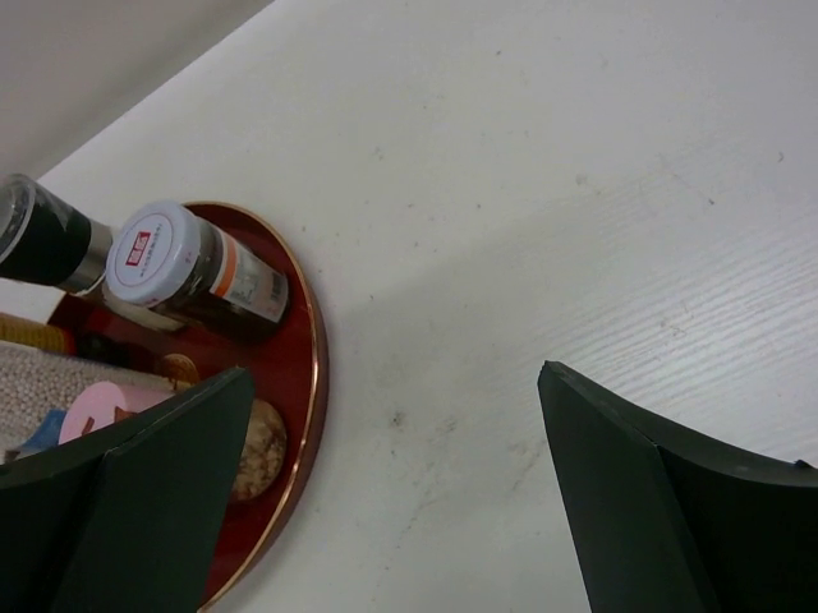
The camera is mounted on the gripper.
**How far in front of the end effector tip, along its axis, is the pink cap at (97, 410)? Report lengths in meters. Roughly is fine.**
Roughly 0.03 meters

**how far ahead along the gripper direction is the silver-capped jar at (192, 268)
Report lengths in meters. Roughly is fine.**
Roughly 0.11 meters

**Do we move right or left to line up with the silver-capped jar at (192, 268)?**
Left

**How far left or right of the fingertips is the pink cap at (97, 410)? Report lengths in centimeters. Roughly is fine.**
Left by 14 centimeters

